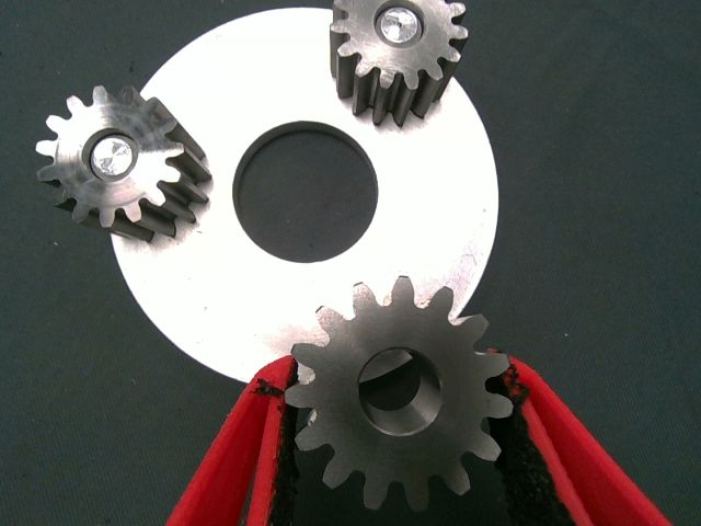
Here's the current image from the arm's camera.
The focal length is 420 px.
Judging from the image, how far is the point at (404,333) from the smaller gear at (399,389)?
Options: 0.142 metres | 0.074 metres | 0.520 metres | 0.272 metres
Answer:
0.074 metres
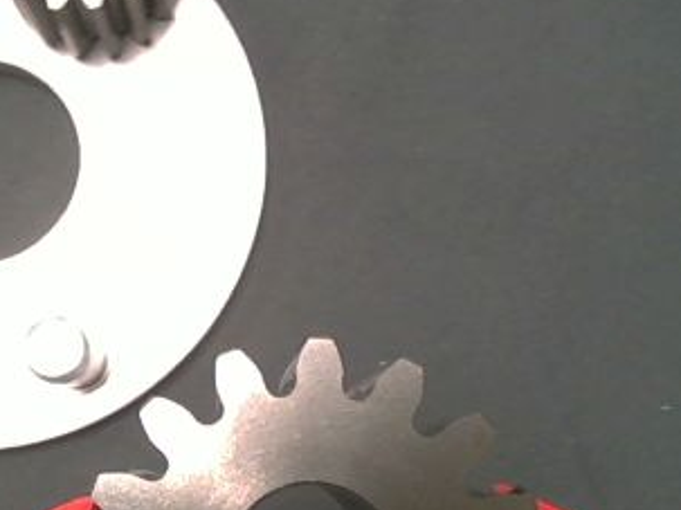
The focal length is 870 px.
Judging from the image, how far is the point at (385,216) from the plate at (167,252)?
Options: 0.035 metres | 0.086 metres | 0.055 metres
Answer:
0.055 metres
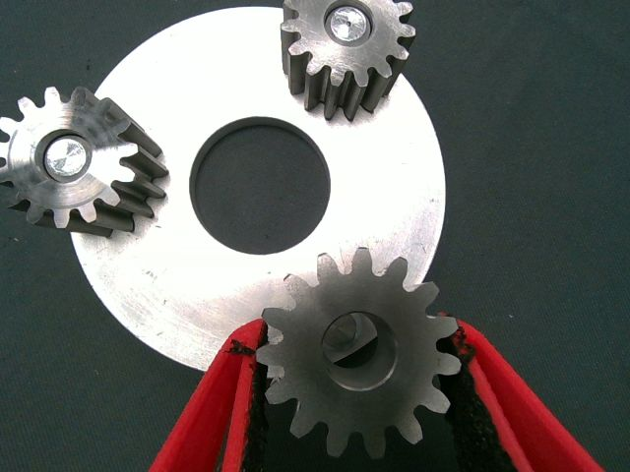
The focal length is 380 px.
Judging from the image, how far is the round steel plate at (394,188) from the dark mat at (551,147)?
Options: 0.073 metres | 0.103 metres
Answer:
0.073 metres
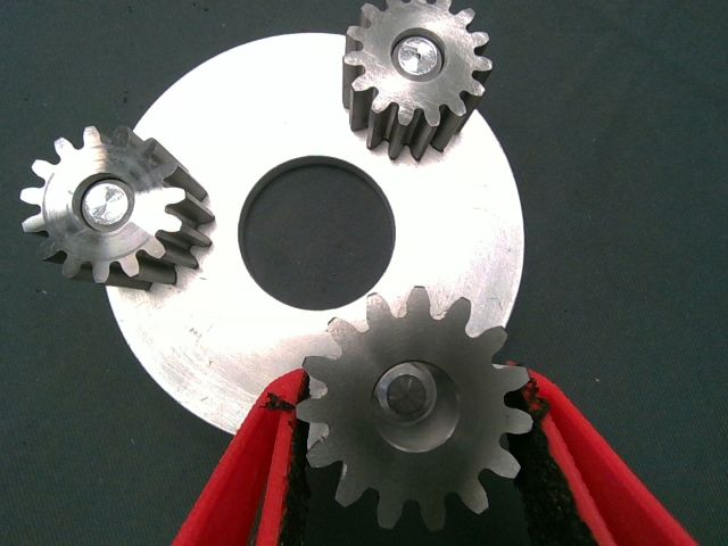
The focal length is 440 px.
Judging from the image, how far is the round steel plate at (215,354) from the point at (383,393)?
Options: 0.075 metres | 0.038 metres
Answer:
0.075 metres
